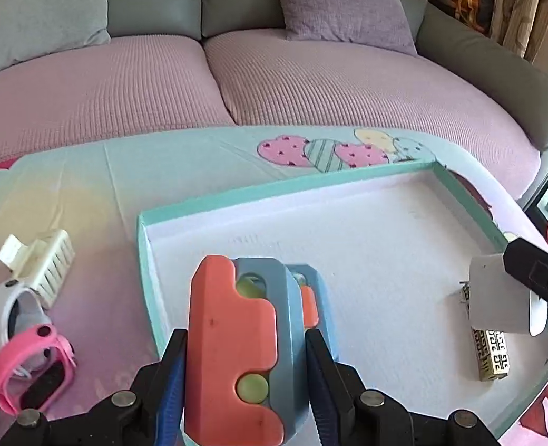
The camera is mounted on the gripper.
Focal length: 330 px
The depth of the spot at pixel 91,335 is 17.2 cm.
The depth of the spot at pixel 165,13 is 69.4 cm.
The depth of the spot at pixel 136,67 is 48.5 cm.
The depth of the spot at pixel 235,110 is 46.1 cm.
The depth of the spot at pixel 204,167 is 29.5 cm.
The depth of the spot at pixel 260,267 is 11.9 cm.
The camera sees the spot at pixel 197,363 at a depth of 9.5 cm.
